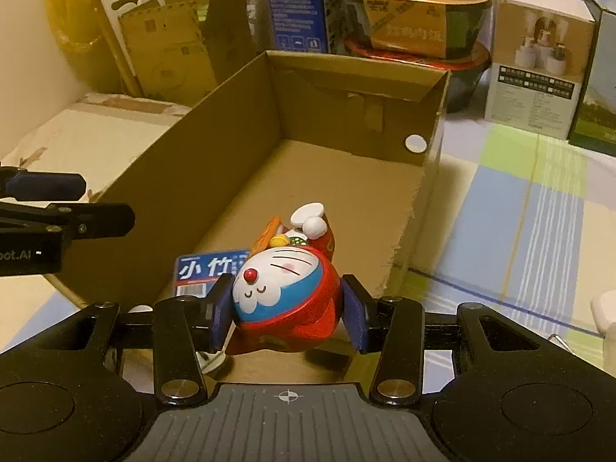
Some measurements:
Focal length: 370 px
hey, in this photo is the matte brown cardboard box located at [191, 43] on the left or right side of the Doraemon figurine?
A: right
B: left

B

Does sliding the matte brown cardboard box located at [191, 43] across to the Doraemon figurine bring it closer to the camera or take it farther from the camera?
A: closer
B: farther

A

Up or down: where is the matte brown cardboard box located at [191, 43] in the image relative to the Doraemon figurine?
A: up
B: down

A

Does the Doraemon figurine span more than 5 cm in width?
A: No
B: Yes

A

